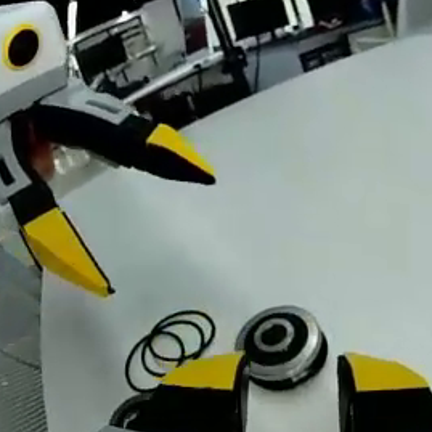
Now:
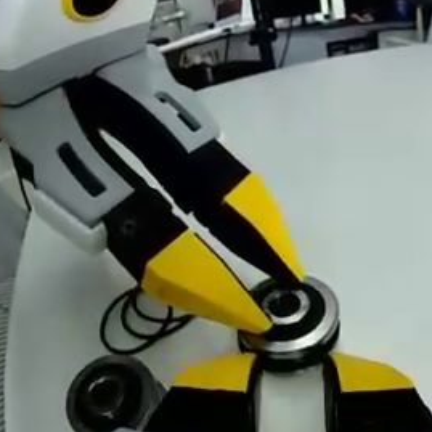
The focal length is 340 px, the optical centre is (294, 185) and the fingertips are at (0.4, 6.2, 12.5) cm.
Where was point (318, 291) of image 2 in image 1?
[303, 314]
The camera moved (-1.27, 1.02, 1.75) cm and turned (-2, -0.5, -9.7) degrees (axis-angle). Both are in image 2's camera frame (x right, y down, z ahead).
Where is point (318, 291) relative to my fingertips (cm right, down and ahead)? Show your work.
In image 1: (303, 314)
Lens distortion: small
Corrected for the turn = (303, 314) rotated by (2, 0.5, 9.7) degrees = (285, 301)
Disparity in x = 285 - 318 = -33 px
Pixels from centre = 285 - 294 = -9 px
Depth = (focal length × move right - pixels from centre × move ahead) / disparity = (340 × (-1.27) - (-9) × 1.75) / (-33) = (-431.8 - (-15.75)) / (-33) = -416.05 / (-33) = 12.6 cm
Right of the camera ≈ 1.0 cm
Down from the camera ≈ 4.1 cm
From the fingertips = (right, down, depth) - fingertips = (1.0, 4.1, 12.6) - (0.4, 6.2, 12.5) = (0.6, -2.1, 0.1) cm
Is that point where the fingertips would close? no
